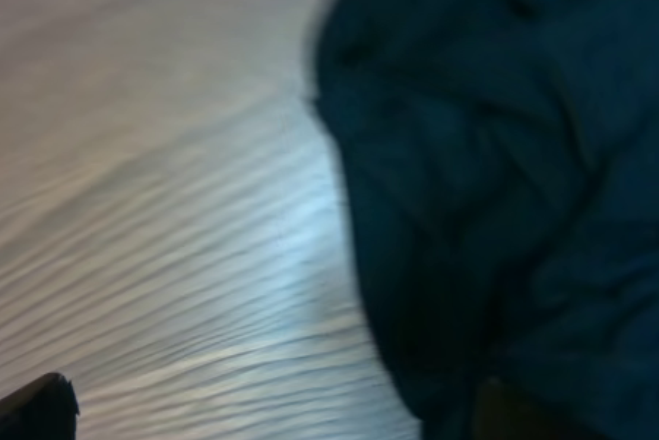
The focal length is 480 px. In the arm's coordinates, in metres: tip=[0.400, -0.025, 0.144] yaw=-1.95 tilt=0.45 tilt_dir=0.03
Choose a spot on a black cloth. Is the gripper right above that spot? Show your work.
Black cloth: pixel (532, 98)
Where the gripper would land: (330, 290)
Error right in the image ≈ 0.086 m
Error up in the image ≈ 0.088 m
Image right, in the arm's axes = (cos(yaw), sin(yaw)) = (cos(-1.95), sin(-1.95)) = (-0.370, -0.929)
Image up, in the arm's axes = (-sin(yaw), cos(yaw)) = (0.929, -0.370)
Move = error right × image right + error up × image up = 0.086 × (-0.370, -0.929) + 0.088 × (0.929, -0.370) = (0.050, -0.112) m
New position = tip + move = (0.400, -0.025) + (0.050, -0.112) = (0.450, -0.137) m
Length of the move = √(0.050² + (-0.112)²) = 0.123 m
Lined up (within 0.02 m)? 0.123 ≥ 0.02, so no
